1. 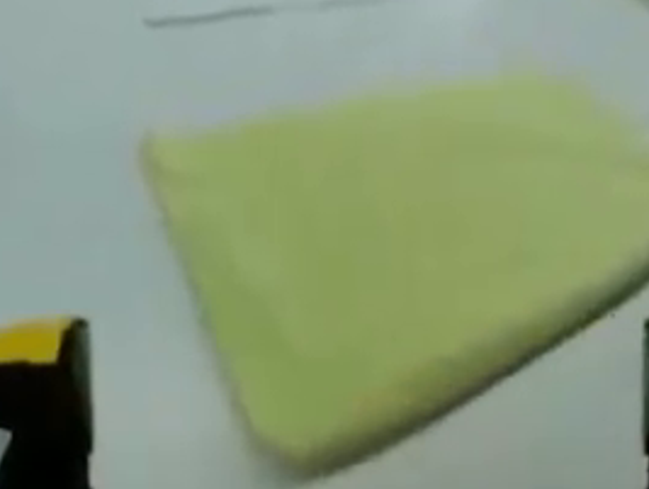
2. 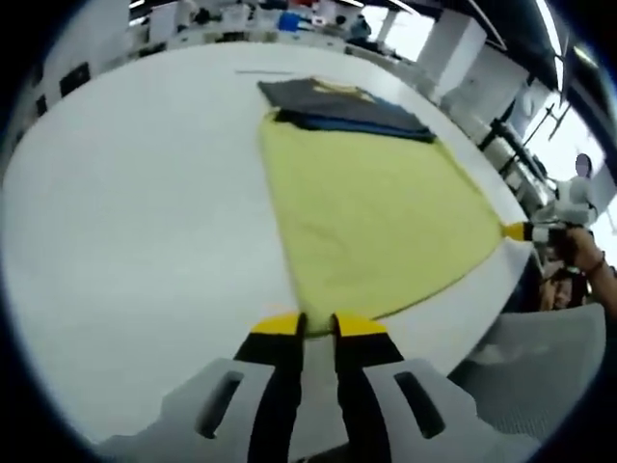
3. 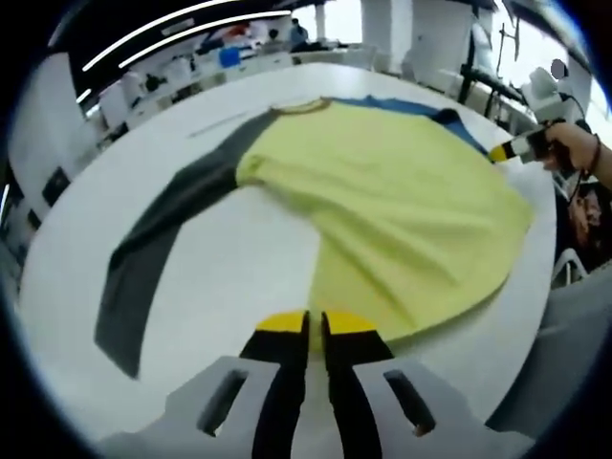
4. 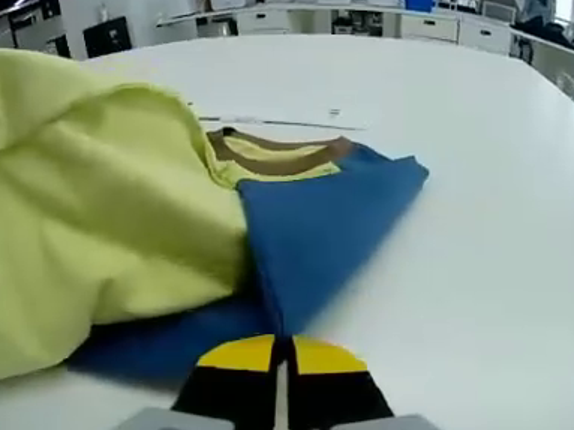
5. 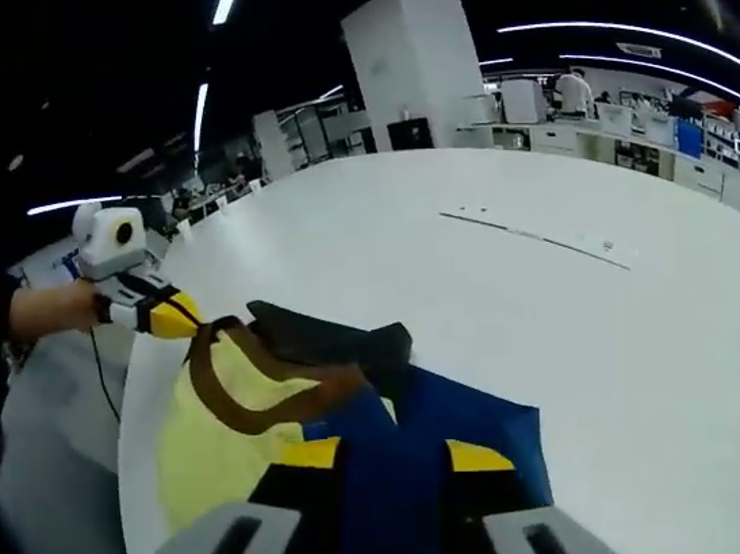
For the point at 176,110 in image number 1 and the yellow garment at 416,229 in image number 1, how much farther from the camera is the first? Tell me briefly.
Approximately 5.6 cm.

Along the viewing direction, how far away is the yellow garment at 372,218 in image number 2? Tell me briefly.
I'd estimate 18.1 cm.

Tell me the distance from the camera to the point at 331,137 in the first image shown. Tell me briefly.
Looks like 34.8 cm.

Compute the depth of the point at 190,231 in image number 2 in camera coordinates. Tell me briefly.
It's about 13.0 cm away.

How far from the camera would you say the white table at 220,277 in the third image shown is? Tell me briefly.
Estimated at 14.4 cm.

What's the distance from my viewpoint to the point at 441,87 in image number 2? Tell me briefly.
Somewhere near 280.6 cm.

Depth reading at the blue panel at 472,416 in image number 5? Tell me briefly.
Somewhere near 14.4 cm.

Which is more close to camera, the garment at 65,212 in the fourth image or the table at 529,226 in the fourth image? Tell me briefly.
The nearer one is the garment.

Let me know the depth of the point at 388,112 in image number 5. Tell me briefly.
Estimated at 272.2 cm.

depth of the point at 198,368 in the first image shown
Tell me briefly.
I'd say 23.4 cm.

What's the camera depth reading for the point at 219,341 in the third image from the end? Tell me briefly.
Depth: 11.3 cm.

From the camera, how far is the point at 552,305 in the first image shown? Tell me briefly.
27.0 cm or so.

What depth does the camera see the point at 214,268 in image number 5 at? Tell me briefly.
I'd say 55.7 cm.

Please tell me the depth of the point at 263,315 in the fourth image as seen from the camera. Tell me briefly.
It's roughly 14.7 cm from the lens.

